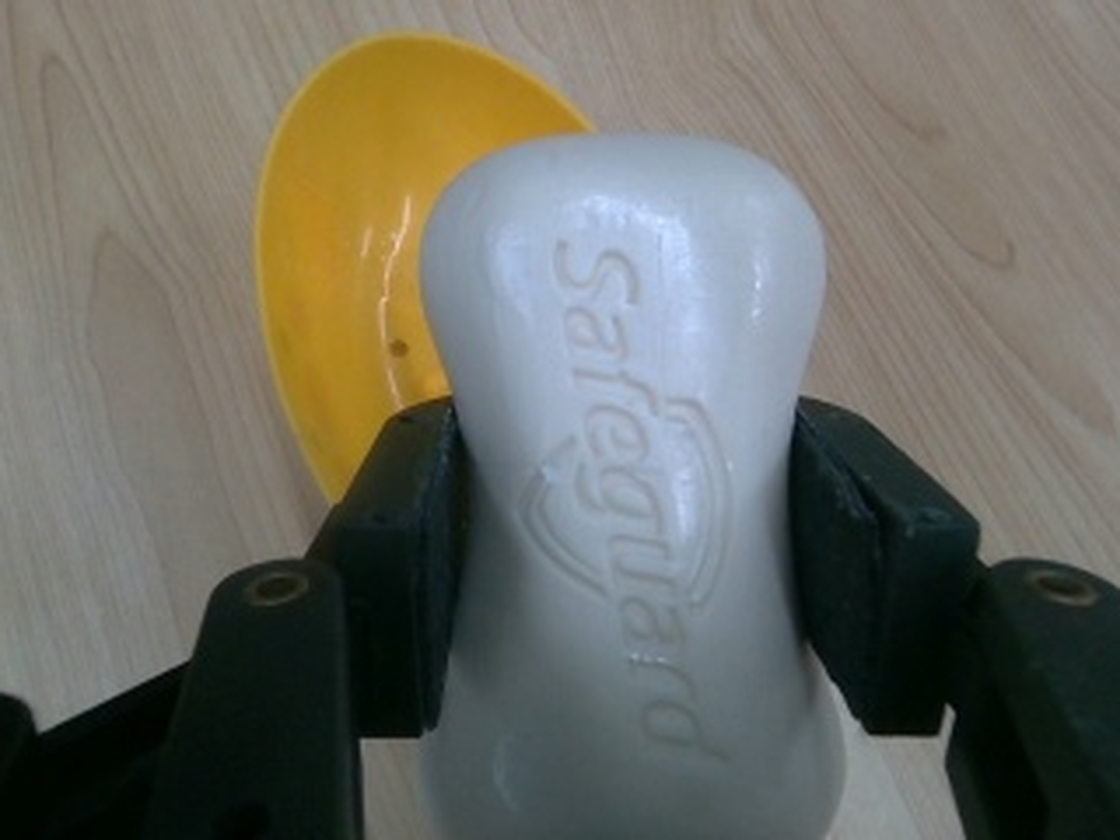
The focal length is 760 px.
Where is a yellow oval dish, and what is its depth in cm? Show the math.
Position in the image: (414, 103)
Edge pixels: (283, 401), (477, 48)
Apparent span = √((477 − 283)² + (401 − 48)²) = 403 px
Physical span ≈ 8.1 cm
Depth = focal length × physical span / apparent span = 760 × 8.1 / 403 = 15.3 cm
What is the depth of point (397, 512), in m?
0.069
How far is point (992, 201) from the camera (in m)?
0.209
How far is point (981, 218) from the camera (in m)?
0.208
